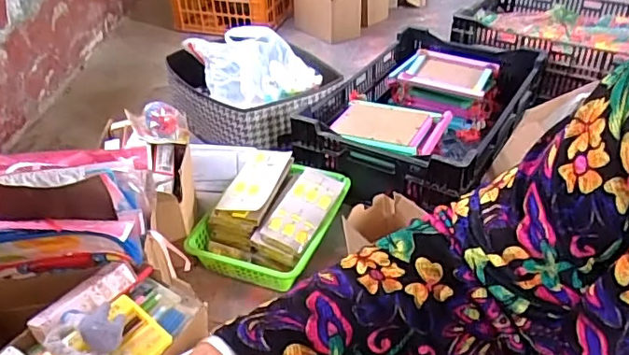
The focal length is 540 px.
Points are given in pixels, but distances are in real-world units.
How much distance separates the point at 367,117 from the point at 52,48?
1172 mm

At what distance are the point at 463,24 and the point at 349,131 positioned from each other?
56.9cm

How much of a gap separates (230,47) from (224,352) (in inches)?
49.88

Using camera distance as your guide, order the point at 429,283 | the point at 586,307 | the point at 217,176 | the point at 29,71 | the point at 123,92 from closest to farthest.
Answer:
the point at 586,307 < the point at 429,283 < the point at 217,176 < the point at 29,71 < the point at 123,92

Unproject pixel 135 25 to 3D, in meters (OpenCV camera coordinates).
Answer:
(-0.791, -0.671, 2.401)

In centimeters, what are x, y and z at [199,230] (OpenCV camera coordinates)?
(-22.8, 10.4, 107.5)

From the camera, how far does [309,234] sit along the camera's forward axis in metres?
1.032

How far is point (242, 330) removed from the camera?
288mm

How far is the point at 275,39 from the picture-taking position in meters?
1.450

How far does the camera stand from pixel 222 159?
1.296 m

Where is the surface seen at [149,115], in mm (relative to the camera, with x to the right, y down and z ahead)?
(-309, -116, 1019)

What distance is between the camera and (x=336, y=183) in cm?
114.9

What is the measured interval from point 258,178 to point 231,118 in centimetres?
21.3

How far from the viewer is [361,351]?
0.977 feet

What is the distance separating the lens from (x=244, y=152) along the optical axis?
4.239 ft

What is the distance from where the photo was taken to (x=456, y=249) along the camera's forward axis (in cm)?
34.5

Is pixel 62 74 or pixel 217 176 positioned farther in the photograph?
pixel 62 74

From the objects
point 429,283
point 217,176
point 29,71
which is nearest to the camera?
point 429,283

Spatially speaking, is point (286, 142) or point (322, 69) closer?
point (286, 142)

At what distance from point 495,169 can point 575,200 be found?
939 mm

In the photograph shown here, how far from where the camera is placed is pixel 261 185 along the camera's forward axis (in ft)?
3.679

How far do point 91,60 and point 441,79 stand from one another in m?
1.308

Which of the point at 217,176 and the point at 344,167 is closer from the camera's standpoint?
the point at 344,167
